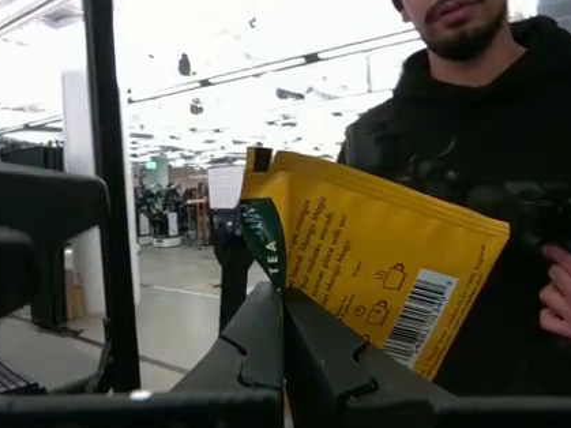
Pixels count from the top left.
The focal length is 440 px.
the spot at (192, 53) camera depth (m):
4.31
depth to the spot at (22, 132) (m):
4.07
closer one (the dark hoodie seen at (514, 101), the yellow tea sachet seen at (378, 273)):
yellow tea sachet
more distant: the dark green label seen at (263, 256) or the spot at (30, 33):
spot at (30, 33)
